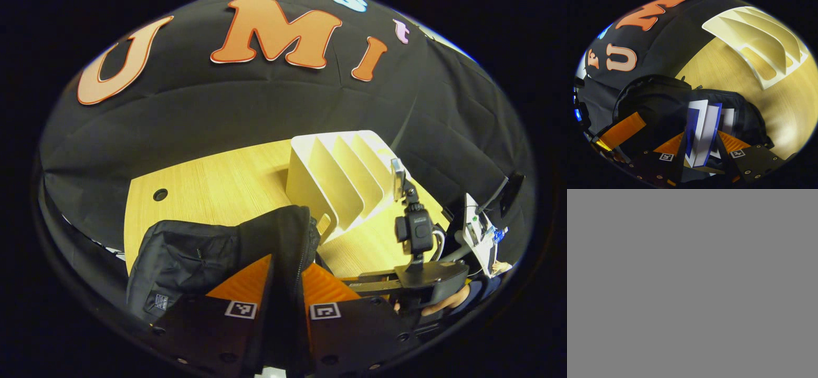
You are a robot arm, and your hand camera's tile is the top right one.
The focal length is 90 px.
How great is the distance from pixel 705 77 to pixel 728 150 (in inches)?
14.64

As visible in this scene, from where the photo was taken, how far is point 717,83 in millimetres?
324

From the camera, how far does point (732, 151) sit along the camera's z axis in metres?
0.063

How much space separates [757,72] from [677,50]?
0.498 m

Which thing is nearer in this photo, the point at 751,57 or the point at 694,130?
the point at 694,130

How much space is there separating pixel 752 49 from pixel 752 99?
20.7 cm

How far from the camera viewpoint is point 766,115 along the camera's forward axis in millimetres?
147

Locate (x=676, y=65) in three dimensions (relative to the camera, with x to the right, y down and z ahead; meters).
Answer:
(-0.130, -0.259, 0.635)

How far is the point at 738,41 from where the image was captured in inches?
8.91

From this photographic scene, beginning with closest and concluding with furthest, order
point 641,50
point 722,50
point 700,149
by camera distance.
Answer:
point 700,149 < point 722,50 < point 641,50

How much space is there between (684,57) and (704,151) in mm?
621

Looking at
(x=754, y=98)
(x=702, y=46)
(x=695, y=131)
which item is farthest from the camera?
(x=702, y=46)

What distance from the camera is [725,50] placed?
1.074ft

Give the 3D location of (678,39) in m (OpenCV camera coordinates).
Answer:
(-0.091, -0.378, 0.411)

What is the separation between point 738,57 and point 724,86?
0.143 meters

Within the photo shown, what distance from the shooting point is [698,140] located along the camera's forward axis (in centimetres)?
10.7

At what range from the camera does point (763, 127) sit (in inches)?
5.31

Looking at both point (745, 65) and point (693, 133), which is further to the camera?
point (745, 65)

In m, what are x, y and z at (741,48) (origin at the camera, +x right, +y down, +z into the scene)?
(0.190, -0.209, 0.242)

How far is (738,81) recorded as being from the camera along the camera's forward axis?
0.246 meters

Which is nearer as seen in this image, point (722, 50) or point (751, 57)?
point (751, 57)

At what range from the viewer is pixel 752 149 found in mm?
49

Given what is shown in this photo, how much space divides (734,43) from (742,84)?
185mm
